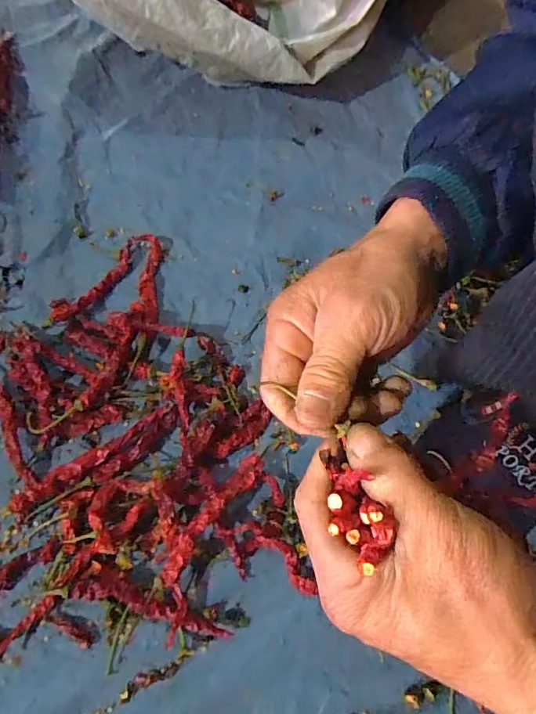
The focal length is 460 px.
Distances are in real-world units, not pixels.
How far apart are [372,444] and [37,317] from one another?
35.6 cm

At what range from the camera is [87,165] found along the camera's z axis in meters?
0.520

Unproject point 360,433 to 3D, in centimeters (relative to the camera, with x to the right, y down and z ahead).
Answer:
(4.4, 3.6, 21.6)

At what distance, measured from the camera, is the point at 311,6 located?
21.69 inches

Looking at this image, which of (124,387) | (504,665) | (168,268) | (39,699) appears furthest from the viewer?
(168,268)

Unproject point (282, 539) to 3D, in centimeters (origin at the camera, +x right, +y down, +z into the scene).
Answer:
(1.1, 14.0, 34.9)

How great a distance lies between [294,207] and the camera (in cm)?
51.0

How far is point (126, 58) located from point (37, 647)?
0.662 meters

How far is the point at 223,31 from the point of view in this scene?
49.1 cm

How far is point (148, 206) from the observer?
0.506m

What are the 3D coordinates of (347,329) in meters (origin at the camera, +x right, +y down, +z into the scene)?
(0.039, -0.013, 0.222)

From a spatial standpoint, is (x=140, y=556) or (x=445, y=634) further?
(x=140, y=556)

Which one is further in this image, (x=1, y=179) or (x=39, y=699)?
(x=1, y=179)

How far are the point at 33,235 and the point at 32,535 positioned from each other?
0.976 feet

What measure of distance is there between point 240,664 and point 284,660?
0.032 metres

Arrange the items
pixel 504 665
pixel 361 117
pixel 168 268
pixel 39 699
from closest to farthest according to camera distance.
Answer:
pixel 504 665
pixel 39 699
pixel 168 268
pixel 361 117

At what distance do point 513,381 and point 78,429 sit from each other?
381 millimetres

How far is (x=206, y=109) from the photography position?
58.0 centimetres

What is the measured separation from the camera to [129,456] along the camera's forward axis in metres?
0.368

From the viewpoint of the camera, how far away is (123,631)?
0.328 metres

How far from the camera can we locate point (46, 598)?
330mm

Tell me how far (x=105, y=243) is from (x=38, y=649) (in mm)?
362

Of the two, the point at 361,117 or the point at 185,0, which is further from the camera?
the point at 361,117
